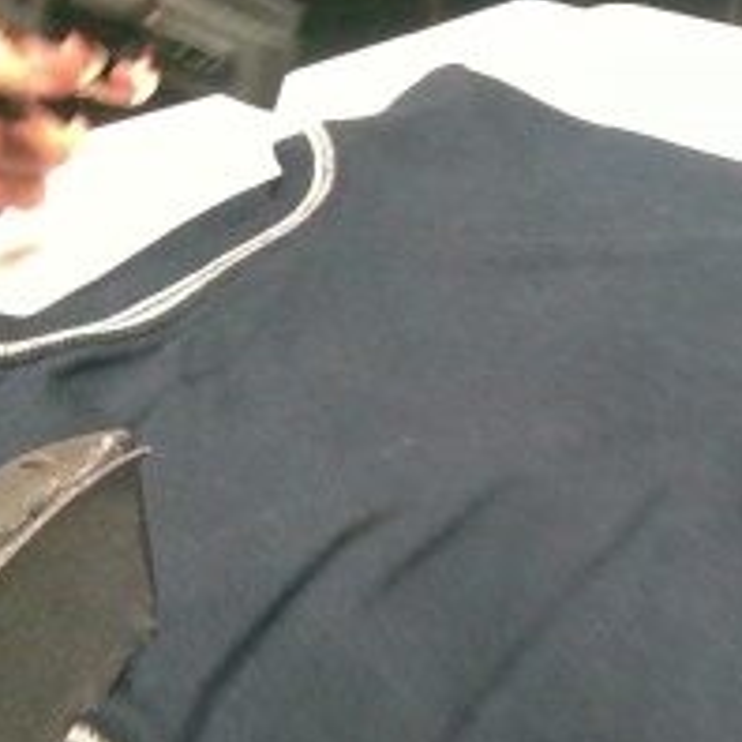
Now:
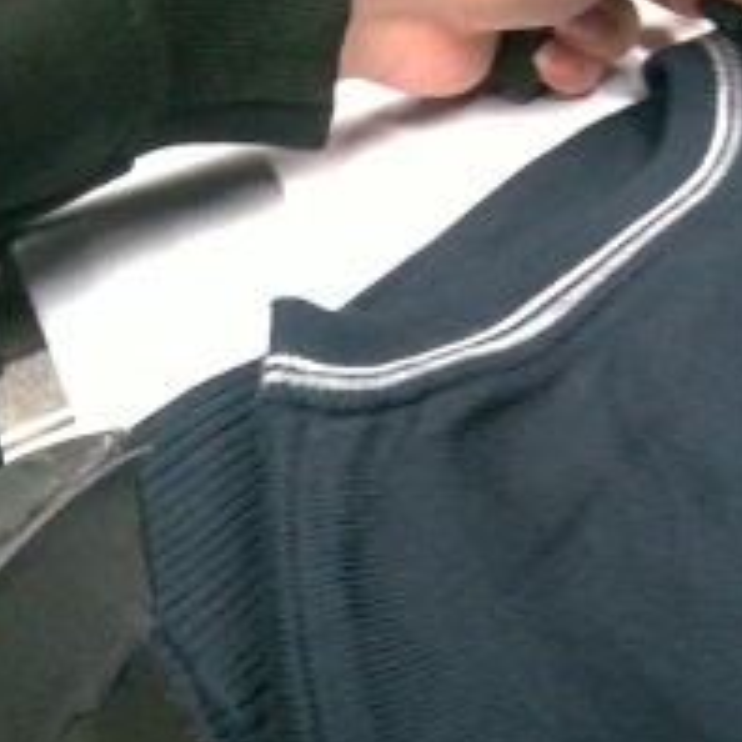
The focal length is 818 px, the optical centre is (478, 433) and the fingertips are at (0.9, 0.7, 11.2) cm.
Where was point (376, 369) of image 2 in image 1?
[8, 343]
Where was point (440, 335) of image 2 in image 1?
[63, 323]
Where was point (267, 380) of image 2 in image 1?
out of view
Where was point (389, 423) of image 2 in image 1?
[11, 374]
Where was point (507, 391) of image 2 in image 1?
[107, 354]
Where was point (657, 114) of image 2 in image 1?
[278, 180]
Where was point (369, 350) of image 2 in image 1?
[5, 333]
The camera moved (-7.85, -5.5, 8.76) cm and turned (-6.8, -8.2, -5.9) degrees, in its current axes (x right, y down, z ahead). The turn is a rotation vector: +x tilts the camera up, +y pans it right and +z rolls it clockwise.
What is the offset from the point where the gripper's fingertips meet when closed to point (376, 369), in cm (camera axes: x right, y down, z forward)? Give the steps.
In image 1: (8, 343)
Lens distortion: small
Without the rotation = (8, 343) rotated by (6.8, 8.2, 5.9) degrees = (160, 212)
Parallax in x = 160 - 376 = -216 px
Pixels from centre = 160 - 478 = -318 px
Depth = (focal length * move right - pixels from centre * move ahead) / parallax = (818 * (-7.85) - (-318) * 8.76) / (-216) = (-6421.3 - (-2785.68)) / (-216) = -3635.62 / (-216) = 16.8 cm
Right of the camera = (x - centre x) * depth / focal length = (376 - 478) * 16.8 / 818 = -2.1 cm
Down from the camera = (y - centre y) * depth / focal length = (369 - 433) * 16.8 / 818 = -1.3 cm
Offset = (right, down, depth) - fingertips = (-2.1, -1.3, 16.8) - (0.9, 0.7, 11.2) = (-3.0, -2.0, 5.6) cm
Would the fingertips close on that exact spot? no
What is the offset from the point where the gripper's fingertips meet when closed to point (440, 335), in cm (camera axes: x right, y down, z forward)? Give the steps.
In image 1: (63, 323)
Lens distortion: small
Without the rotation = (63, 323) rotated by (6.8, 8.2, 5.9) degrees = (210, 196)
Parallax in x = 210 - 440 = -230 px
Pixels from centre = 210 - 478 = -268 px
Depth = (focal length * move right - pixels from centre * move ahead) / parallax = (818 * (-7.85) - (-268) * 8.76) / (-230) = (-6421.3 - (-2347.68)) / (-230) = -4073.62 / (-230) = 17.7 cm
Right of the camera = (x - centre x) * depth / focal length = (440 - 478) * 17.7 / 818 = -0.8 cm
Down from the camera = (y - centre y) * depth / focal length = (335 - 433) * 17.7 / 818 = -2.1 cm
Offset = (right, down, depth) - fingertips = (-0.8, -2.1, 17.7) - (0.9, 0.7, 11.2) = (-1.7, -2.8, 6.5) cm
Would the fingertips close on that exact spot? no
